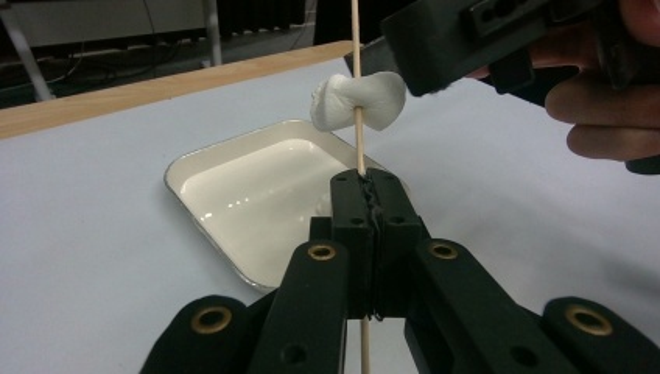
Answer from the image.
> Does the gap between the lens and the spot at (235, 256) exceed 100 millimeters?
Yes.
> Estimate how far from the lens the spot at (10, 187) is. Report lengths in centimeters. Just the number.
24.7
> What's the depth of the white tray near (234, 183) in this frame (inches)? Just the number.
10.9
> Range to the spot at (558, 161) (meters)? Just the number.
0.367
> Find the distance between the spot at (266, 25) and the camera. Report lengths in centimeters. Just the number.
235.6
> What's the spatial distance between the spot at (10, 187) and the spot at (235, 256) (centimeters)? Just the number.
18.0
